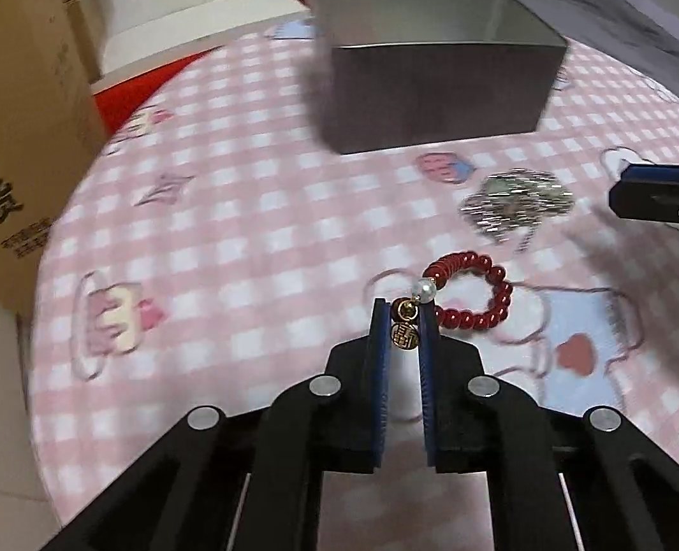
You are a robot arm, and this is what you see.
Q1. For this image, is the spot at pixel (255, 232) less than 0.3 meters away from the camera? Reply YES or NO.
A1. YES

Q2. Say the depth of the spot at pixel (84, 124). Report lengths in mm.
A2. 662 millimeters

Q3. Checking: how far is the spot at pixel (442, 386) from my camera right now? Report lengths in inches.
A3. 3.2 inches

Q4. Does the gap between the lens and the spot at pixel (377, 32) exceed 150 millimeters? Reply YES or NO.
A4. YES

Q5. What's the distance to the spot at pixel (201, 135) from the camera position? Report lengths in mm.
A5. 221 millimeters

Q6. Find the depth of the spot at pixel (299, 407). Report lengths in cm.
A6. 8.0 centimeters

